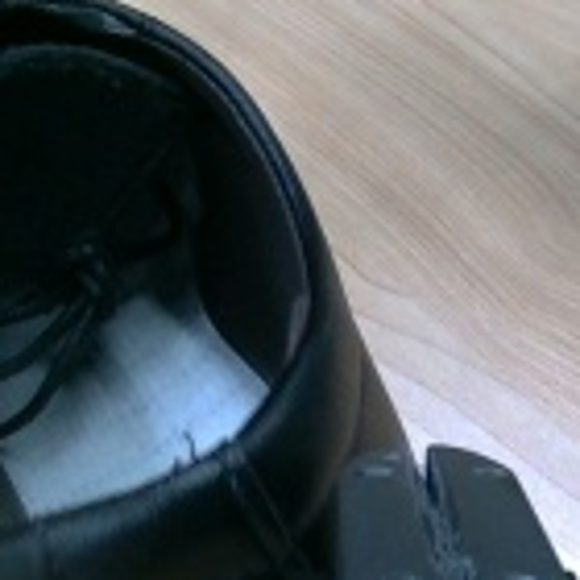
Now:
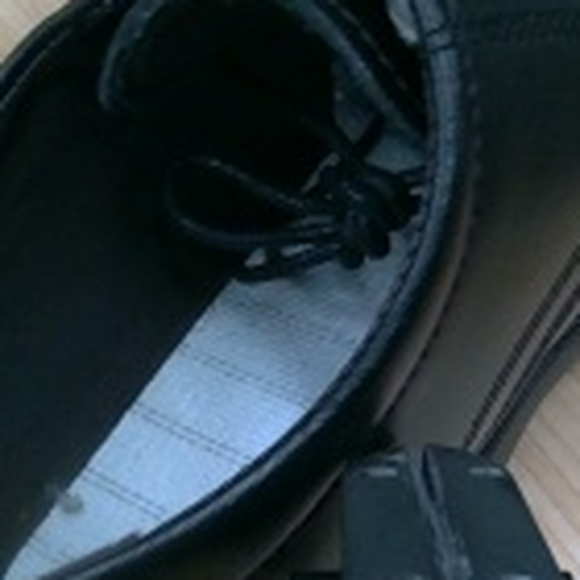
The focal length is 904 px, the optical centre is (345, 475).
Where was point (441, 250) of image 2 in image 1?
moved
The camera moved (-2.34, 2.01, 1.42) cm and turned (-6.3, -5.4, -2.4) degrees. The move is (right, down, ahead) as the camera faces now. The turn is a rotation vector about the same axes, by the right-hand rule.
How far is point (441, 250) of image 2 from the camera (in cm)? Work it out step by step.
Match in image 1: it moved, so can't triangulate
Depth ≈ 10.4 cm
